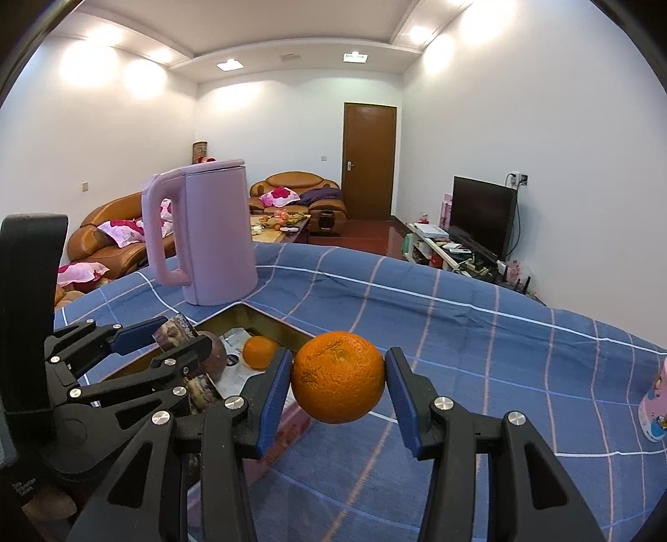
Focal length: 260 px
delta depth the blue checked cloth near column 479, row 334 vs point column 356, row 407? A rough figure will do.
7 inches
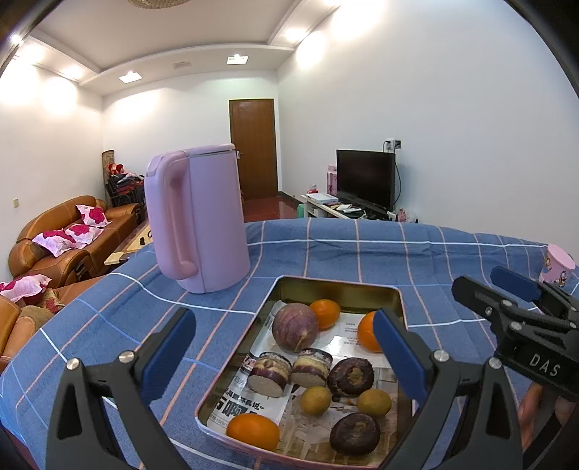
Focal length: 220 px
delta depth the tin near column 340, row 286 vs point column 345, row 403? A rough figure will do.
4 inches
